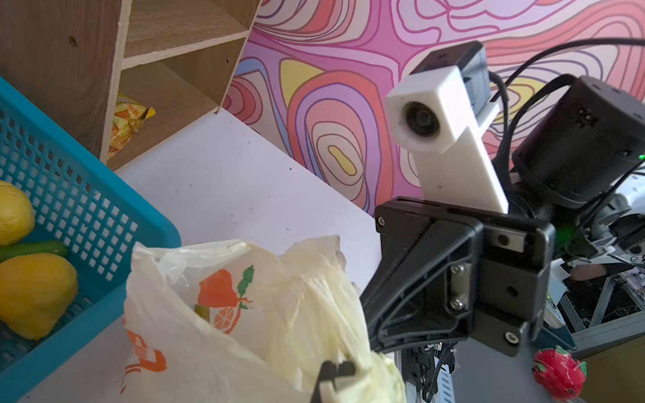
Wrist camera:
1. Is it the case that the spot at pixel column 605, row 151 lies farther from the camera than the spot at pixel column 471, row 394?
No.
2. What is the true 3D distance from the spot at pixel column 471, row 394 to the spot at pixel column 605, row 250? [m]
Just about 0.412 m.
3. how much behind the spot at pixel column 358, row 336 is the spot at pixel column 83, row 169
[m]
It's 0.180 m farther away.
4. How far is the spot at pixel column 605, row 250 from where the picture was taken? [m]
Roughly 0.222 m from the viewpoint.
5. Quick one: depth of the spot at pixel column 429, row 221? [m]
Close to 0.162 m.
